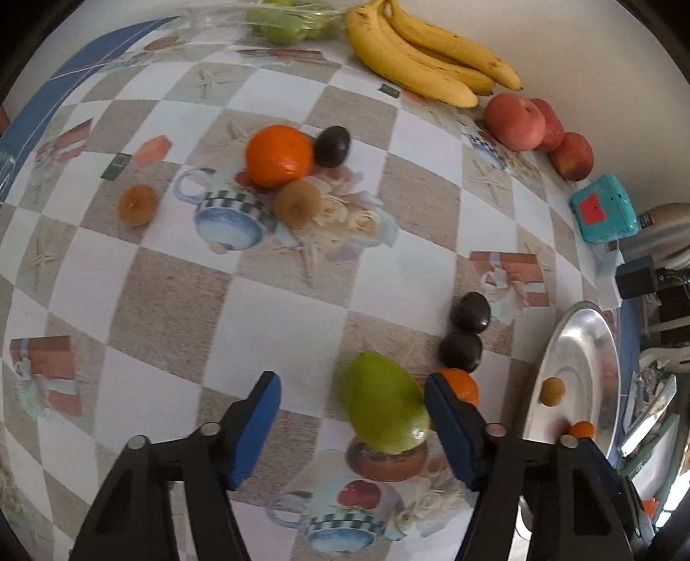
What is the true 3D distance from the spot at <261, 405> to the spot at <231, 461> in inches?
1.1 in
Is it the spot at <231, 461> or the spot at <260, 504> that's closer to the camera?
the spot at <231, 461>
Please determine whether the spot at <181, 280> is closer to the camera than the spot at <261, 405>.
no
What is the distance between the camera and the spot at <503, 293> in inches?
7.3 in
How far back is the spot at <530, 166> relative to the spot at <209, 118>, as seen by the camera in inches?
3.8 in
